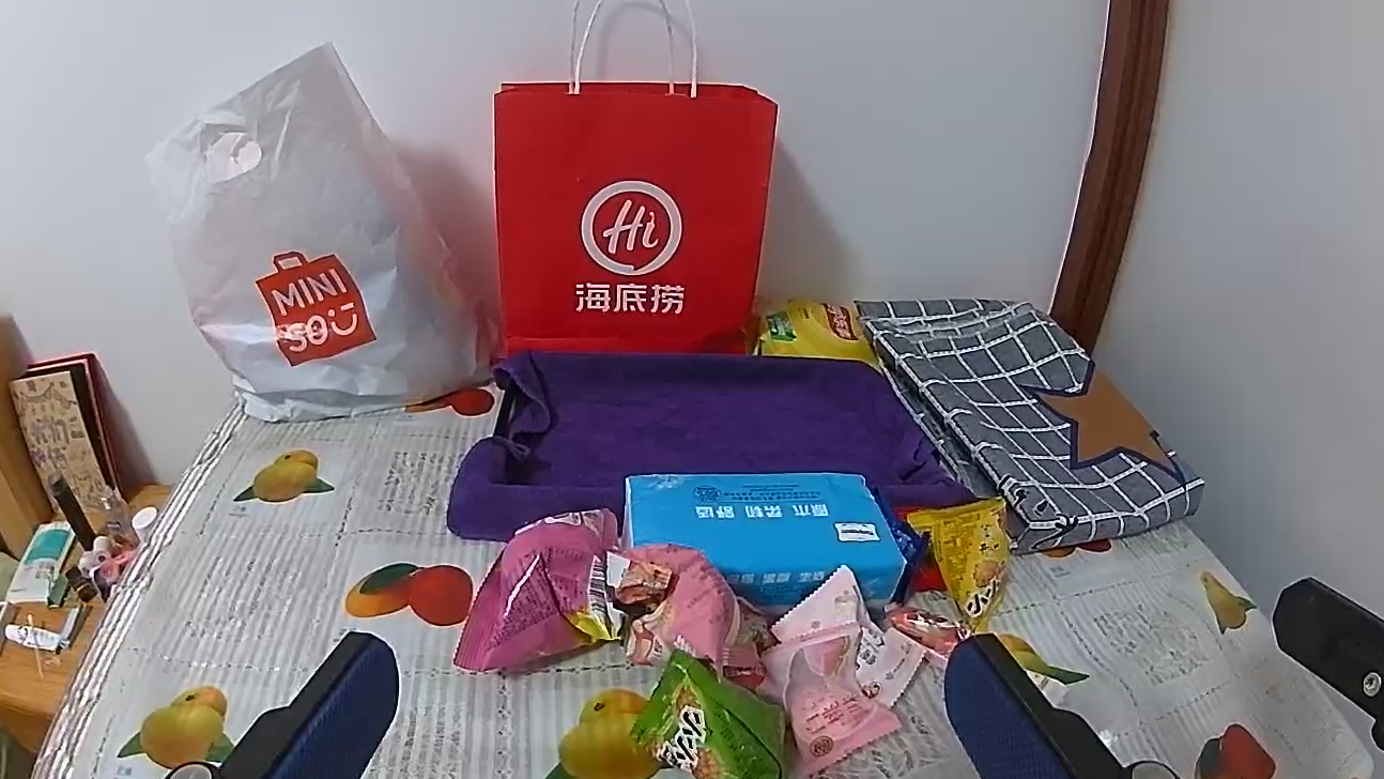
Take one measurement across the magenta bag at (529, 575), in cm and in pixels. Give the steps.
True size ≈ 6.9 cm
Edges: (518, 531), (552, 656)
Size in pixels = sqrt((552 - 518)^2 + (656 - 531)^2) = 130 px
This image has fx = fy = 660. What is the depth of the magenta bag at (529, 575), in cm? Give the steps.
Distance from the camera = focal length * true size / size in pixels = 660 * 6.9 / 130 = 35.0 cm
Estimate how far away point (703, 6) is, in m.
0.517
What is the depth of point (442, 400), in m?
0.576
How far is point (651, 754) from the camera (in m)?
0.304
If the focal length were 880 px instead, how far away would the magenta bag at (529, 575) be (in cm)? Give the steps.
Distance from the camera = focal length * true size / size in pixels = 880 * 6.9 / 130 = 46.7 cm
